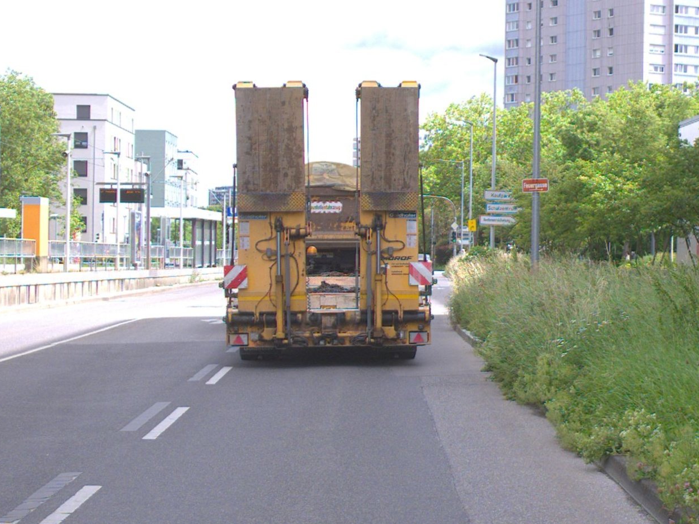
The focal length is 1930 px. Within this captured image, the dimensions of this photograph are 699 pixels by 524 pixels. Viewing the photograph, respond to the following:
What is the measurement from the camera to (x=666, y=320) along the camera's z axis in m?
16.5

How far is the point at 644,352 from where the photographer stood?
14905 mm

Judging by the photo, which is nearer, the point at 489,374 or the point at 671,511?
the point at 671,511

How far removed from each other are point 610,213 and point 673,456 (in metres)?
35.4

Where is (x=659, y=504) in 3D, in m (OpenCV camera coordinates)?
(1.77, 1.37, 10.93)

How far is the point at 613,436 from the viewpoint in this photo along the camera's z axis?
500 inches

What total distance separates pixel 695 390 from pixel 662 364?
751 millimetres

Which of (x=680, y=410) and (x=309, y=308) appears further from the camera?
(x=309, y=308)

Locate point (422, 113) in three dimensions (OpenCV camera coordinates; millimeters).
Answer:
(871, -1776, 23141)

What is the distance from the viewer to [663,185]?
3765cm

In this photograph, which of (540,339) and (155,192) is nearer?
(540,339)

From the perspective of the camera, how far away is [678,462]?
10724 mm

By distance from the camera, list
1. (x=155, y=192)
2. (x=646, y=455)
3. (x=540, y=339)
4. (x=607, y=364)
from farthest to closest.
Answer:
1. (x=155, y=192)
2. (x=540, y=339)
3. (x=607, y=364)
4. (x=646, y=455)

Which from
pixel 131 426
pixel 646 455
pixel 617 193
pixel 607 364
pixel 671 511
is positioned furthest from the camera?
pixel 617 193

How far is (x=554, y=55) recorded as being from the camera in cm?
3524

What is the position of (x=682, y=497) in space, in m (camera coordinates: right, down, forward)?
(1.76, 1.24, 10.13)

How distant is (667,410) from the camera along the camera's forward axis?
1259 centimetres

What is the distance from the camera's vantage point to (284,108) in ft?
75.6

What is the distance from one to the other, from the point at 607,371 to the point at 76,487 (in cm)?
429

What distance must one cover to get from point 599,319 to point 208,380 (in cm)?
659

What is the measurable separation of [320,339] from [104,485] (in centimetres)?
1094

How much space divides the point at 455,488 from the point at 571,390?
4.20 meters

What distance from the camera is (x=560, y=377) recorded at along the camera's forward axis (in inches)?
646
